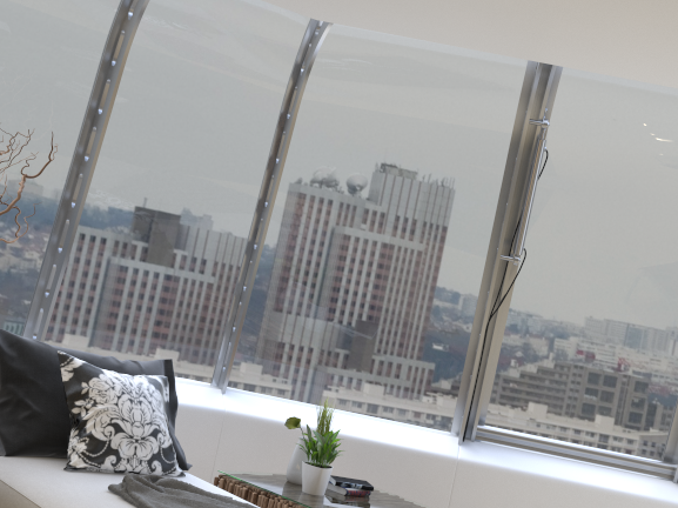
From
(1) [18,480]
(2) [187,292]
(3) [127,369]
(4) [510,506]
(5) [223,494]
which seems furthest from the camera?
(2) [187,292]

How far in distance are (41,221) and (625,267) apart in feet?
12.2

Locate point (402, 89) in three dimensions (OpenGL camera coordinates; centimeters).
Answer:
(41, 105, -672)

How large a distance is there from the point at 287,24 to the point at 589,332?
2804 millimetres

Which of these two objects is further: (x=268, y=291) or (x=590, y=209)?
(x=268, y=291)

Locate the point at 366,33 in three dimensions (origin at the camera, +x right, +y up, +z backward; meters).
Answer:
(0.17, 1.36, -6.51)

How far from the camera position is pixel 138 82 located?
21.3ft

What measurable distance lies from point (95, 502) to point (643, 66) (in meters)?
3.31

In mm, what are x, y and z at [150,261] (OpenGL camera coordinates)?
(-1218, -52, -6893)

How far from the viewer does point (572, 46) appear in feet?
16.8

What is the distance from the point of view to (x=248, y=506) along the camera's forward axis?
4.40 meters

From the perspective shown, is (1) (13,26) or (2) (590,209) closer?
(1) (13,26)

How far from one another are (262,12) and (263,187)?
1.17 meters

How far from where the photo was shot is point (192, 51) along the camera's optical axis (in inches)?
257

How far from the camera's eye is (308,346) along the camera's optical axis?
7203 mm

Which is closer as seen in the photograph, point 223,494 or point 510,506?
point 223,494

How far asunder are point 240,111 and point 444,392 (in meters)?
2.33

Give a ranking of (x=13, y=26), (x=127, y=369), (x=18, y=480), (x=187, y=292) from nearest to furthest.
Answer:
(x=18, y=480)
(x=127, y=369)
(x=13, y=26)
(x=187, y=292)

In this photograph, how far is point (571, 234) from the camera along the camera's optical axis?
6773 millimetres

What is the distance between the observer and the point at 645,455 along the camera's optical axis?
6986 millimetres

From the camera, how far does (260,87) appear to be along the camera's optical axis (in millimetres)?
6782

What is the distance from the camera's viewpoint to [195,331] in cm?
717

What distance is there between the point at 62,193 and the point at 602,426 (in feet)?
12.6
